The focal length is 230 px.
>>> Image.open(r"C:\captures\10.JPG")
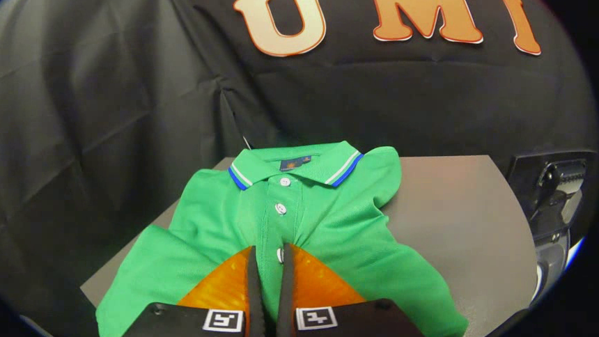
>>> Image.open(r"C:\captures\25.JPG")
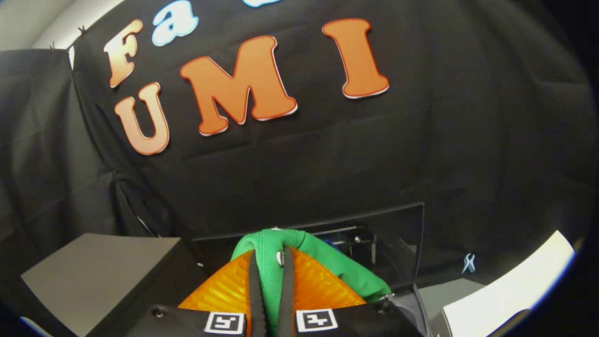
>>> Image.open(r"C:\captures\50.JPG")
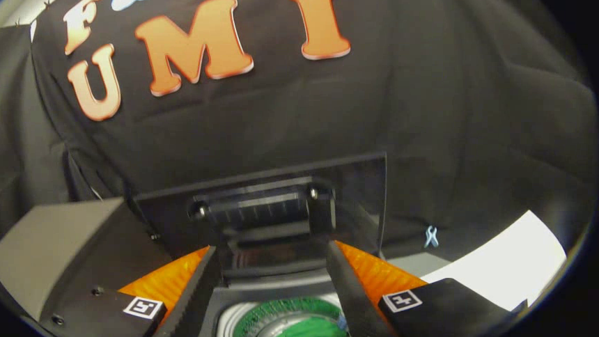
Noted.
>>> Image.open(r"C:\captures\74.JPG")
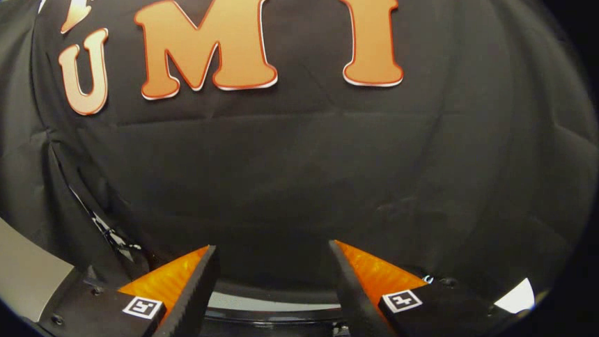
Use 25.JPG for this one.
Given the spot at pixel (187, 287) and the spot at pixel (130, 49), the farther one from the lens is the spot at pixel (130, 49).
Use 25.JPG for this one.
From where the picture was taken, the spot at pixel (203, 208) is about 0.980 metres away.
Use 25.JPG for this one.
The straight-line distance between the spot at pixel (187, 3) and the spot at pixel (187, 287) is 1.132 metres.
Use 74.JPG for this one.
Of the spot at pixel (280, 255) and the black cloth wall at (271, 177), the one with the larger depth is the spot at pixel (280, 255).
